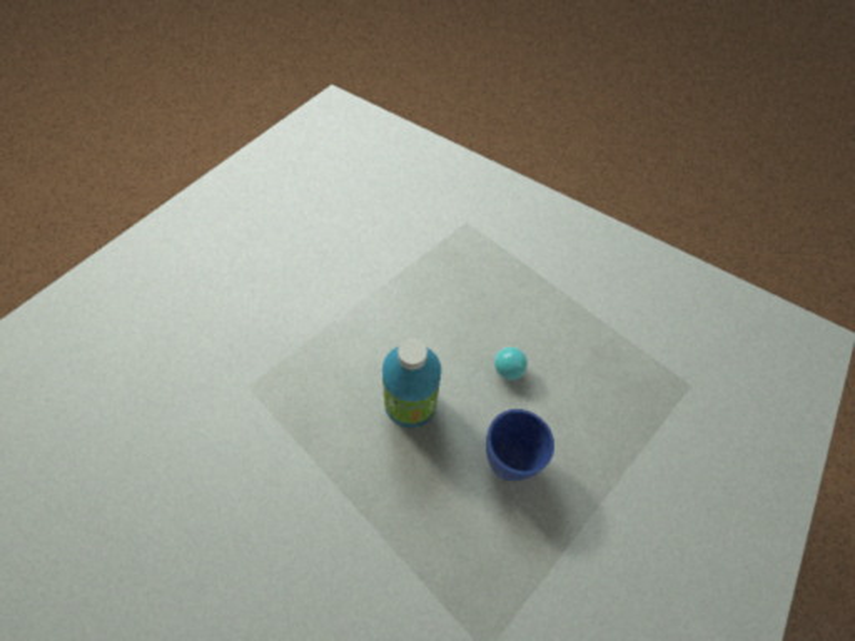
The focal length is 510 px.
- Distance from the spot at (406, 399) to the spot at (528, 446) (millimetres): 165
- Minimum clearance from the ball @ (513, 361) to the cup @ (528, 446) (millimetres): 67
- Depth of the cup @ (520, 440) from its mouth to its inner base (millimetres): 66
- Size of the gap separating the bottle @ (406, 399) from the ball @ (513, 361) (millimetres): 83
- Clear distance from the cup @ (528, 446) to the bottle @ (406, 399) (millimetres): 70
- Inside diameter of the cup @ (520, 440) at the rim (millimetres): 67
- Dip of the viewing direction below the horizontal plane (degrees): 57
